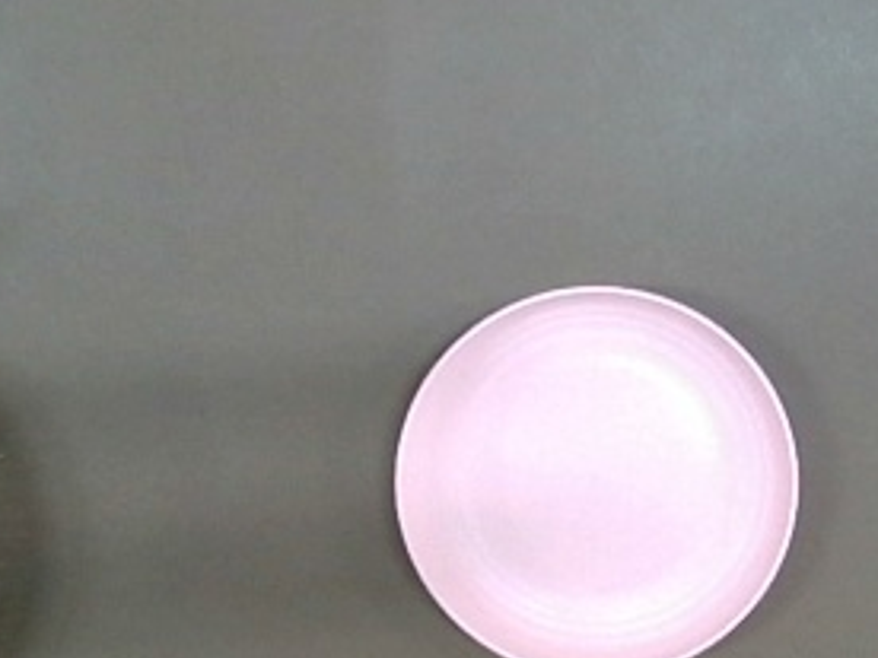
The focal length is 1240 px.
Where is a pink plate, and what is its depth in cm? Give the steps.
Location: (599, 478)
Opposite edges: (455, 342), (736, 623)
Span in pixels = √((736 - 455)² + (623 - 342)²) = 397 px
True span ≈ 19.5 cm
Distance = focal length · true span / span in pixels = 1240 · 19.5 / 397 = 60.9 cm
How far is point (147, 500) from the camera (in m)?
0.625
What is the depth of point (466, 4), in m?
0.598
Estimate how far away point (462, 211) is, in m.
0.608
